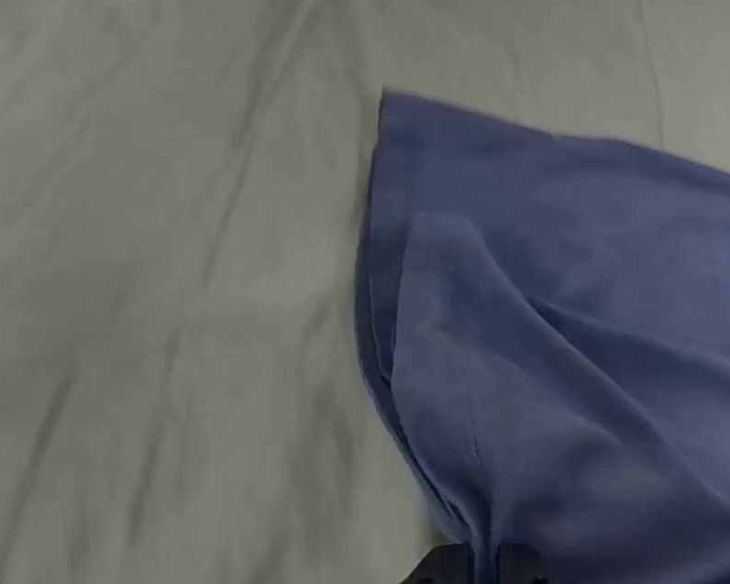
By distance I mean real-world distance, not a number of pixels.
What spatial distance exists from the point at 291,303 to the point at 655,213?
205mm

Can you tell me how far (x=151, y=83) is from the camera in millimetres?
296

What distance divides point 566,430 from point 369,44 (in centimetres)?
27.6

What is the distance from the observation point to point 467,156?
0.276 m

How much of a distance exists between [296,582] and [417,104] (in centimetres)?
25.9

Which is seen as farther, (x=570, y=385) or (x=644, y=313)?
(x=644, y=313)

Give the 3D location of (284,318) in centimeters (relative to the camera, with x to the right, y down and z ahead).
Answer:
(-3.4, 1.1, 22.2)

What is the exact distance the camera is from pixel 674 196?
0.271 m

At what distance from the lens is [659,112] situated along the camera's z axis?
335mm

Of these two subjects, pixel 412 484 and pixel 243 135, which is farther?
pixel 243 135

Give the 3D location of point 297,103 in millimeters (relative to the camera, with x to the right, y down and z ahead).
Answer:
(-42, -109, 293)

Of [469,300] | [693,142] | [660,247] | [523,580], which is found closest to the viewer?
[523,580]

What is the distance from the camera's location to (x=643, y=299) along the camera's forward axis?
229 millimetres

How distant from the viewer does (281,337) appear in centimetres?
21.8

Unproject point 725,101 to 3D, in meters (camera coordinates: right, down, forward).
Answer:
(0.305, -0.177, 0.362)

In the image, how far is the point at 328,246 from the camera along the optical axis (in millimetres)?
243

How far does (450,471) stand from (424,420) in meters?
0.022

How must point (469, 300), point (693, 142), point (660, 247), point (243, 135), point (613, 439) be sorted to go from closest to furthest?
point (613, 439) → point (469, 300) → point (660, 247) → point (243, 135) → point (693, 142)

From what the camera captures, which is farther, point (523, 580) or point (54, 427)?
point (54, 427)

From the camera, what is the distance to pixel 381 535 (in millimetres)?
178

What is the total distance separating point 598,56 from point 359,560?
390 millimetres

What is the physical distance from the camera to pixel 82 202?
0.247 m

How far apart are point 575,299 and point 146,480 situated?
0.647ft
